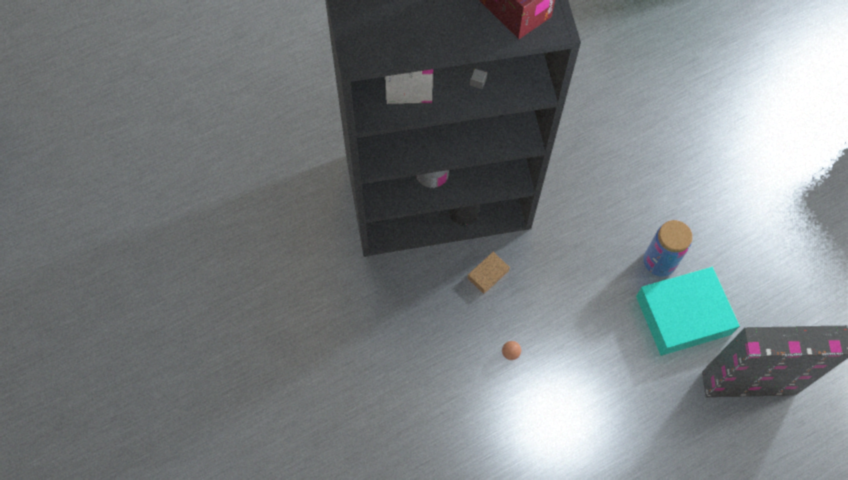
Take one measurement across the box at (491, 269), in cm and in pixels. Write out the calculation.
True size: about 8.0 cm
Opposite edges: (475, 285), (502, 260)
Apparent size = sqrt((502 - 475)^2 + (285 - 260)^2) = 37 px
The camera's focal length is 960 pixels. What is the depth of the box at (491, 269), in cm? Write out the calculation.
Depth = focal length * true size / apparent size = 960 * 8.0 / 37 = 207.6 cm
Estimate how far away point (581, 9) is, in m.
2.319
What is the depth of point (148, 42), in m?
2.269
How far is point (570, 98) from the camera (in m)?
2.216
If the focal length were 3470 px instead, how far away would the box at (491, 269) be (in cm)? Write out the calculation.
Depth = focal length * true size / apparent size = 3470 * 8.0 / 37 = 750.3 cm
